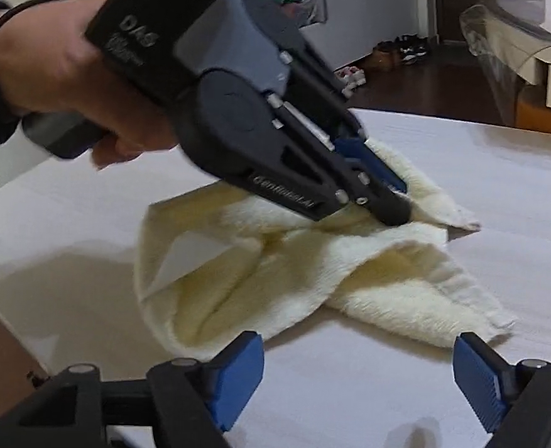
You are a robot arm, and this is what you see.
Input: From where the camera is, is the spot at pixel (346, 10) the more distant one compared to the cream-yellow towel @ (291, 284)?
Output: Yes
Input: What's the depth to the spot at pixel (323, 4)? Measure in m. Round it. Tell me briefly.
Output: Approximately 2.33 m.
Input: i need the depth for the spot at pixel (500, 26)
Measure in m. Round it. Tell me briefly.
Output: Looks like 0.39 m.
Input: Measure how far the spot at pixel (323, 4) and the cream-yellow towel @ (291, 284) are from each other. Measure in m. Round it. Answer in a sentence.
Output: I get 2.43 m.
Input: How far is the spot at pixel (63, 199) from me, looking through this camera? Measure in m. Round it. Tell me briefly.
Output: Maybe 0.44 m.
Input: Is the gap between the camera and the spot at pixel (76, 28) smaller than 0.4 m?
Output: Yes
Input: closer one? the spot at pixel (529, 85) / the spot at pixel (491, 110)
Answer in a sentence.
Output: The spot at pixel (529, 85) sits closer.
